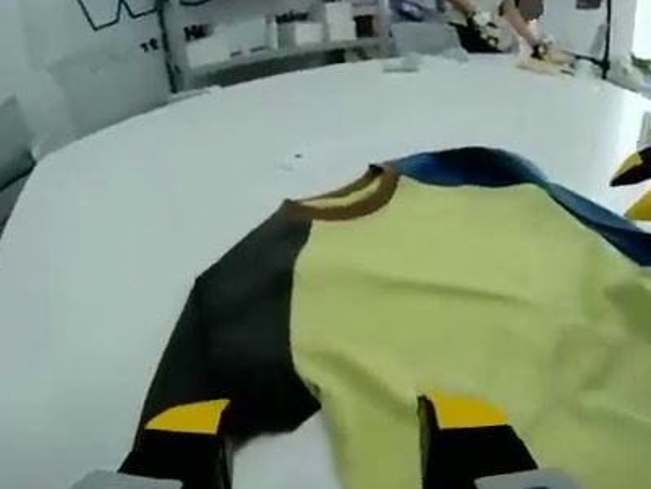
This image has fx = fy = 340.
Checking the spot at pixel 287,41 against the spot at pixel 280,224, the farther from the camera turns out to be the spot at pixel 287,41.
The spot at pixel 302,342 sits 21.7 cm from the camera.
Seen from the camera, the spot at pixel 455,83 lies at a depth of 80.4 cm.
